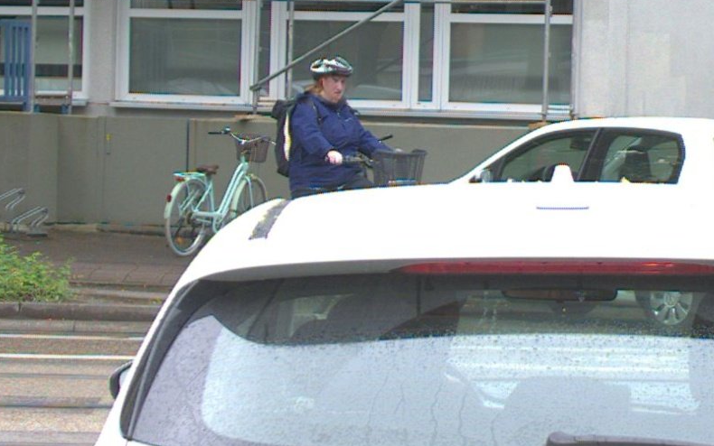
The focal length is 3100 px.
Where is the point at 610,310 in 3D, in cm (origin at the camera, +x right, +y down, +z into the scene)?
(37, 13, 454)

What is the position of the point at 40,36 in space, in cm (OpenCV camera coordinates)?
(-317, -186, 3108)

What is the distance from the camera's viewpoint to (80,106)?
32630mm

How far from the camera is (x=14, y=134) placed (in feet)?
102

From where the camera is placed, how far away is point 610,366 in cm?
427

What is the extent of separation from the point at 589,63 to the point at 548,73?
0.43 meters

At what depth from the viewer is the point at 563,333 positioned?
4.48m

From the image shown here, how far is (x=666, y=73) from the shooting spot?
101 ft

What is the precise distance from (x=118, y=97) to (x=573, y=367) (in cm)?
2821

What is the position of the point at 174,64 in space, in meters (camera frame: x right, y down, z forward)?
(-1.91, -1.65, 32.58)

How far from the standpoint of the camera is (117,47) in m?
32.5

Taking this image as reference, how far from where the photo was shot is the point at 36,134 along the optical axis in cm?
3100

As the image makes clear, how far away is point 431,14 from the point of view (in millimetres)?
30961

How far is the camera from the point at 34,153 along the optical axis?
3104cm
